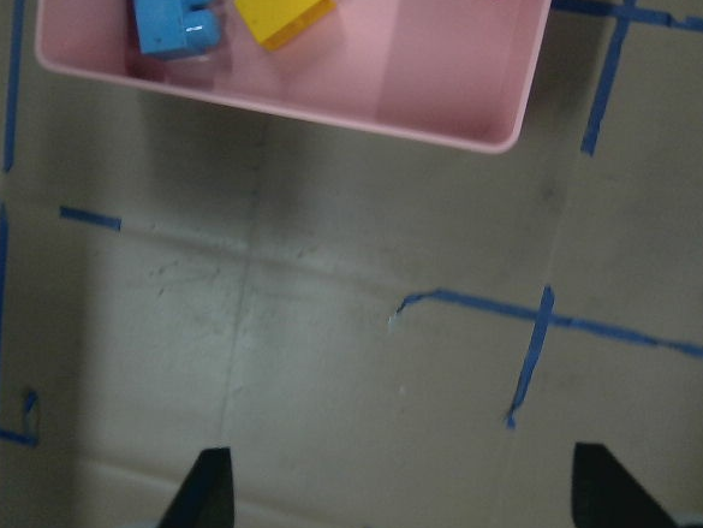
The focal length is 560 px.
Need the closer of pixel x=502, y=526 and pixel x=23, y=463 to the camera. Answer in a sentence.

In this photo, of pixel x=502, y=526 and pixel x=23, y=463, the one closer to the camera is pixel x=502, y=526.

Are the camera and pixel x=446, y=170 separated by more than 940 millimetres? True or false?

false

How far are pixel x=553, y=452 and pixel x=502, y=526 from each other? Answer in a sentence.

Measured point to point, pixel x=553, y=452 and pixel x=502, y=526 are 82 millimetres apart.

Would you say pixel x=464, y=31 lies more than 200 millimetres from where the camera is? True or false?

true

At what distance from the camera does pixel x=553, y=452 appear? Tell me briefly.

Pixel x=553, y=452 has a depth from the camera of 472 millimetres.

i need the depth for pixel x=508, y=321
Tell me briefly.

The depth at pixel x=508, y=321 is 458 millimetres.

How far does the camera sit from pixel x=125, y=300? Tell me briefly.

The z-distance from the camera to pixel x=125, y=300 is 515 millimetres.

